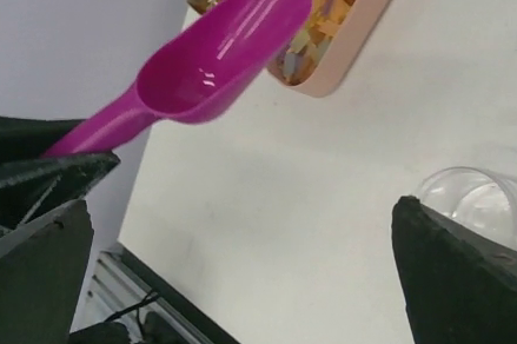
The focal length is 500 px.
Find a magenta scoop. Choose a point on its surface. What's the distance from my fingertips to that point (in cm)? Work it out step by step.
Where the fingertips would meet: pixel (233, 203), depth ≈ 14.9 cm
Magenta scoop: pixel (193, 78), depth ≈ 31.9 cm
Ahead = object depth - fingertip depth = 31.9 - 14.9 = 17.0 cm
Right of the fingertips ≈ -2.7 cm
Down from the fingertips ≈ -5.9 cm
Total distance = sqrt(ahead^2 + right^2 + down^2) = sqrt(17.0^2 + (-2.7)^2 + (-5.9)^2) = 18.2 cm
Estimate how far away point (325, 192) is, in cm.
51.8
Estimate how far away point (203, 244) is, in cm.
65.6
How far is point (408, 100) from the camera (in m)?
0.468
